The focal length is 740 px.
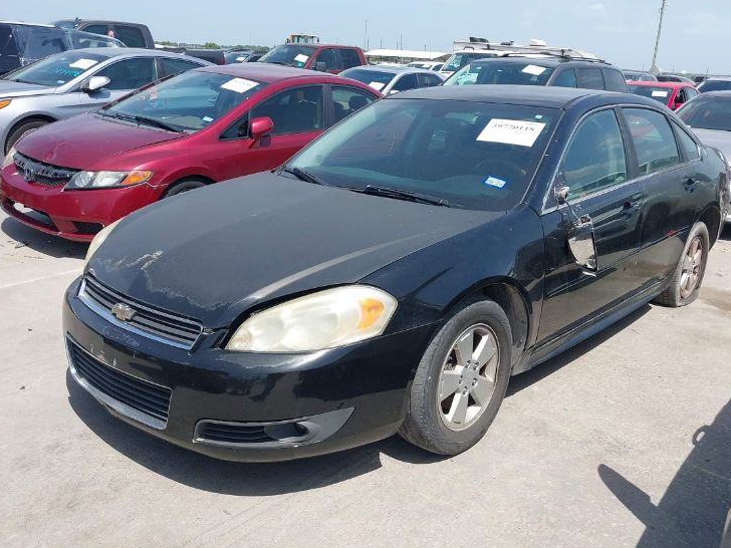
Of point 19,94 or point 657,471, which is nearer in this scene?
point 657,471

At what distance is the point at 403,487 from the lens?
3.07 meters

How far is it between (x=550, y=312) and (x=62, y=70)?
24.9 feet

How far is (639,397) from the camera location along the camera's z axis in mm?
3987

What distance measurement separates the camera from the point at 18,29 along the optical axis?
11.1 metres

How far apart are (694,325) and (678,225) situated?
2.55 feet

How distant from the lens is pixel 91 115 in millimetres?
6695

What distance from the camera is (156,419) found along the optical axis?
2878 mm

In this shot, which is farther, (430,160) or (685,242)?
(685,242)

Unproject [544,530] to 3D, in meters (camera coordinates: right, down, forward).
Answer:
(0.69, 0.98, 2.83)

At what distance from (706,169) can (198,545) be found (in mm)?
4346

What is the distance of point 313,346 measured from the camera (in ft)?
8.96

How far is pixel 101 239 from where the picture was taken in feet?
11.9

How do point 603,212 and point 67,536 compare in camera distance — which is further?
point 603,212

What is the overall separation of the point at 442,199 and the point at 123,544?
2.08 m

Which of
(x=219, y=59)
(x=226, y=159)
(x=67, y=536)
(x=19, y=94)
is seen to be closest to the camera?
(x=67, y=536)

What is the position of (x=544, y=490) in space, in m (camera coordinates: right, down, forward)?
(0.75, 0.91, 3.09)

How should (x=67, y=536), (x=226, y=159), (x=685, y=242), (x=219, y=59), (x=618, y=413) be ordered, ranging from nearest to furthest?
(x=67, y=536) → (x=618, y=413) → (x=685, y=242) → (x=226, y=159) → (x=219, y=59)

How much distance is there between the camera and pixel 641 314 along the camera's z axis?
208 inches

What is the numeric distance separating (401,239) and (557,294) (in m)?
0.97

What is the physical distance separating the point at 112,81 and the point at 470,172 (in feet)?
20.9

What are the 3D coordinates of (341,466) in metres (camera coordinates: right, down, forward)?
(-0.10, 0.83, 3.21)

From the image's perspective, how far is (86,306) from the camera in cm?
322
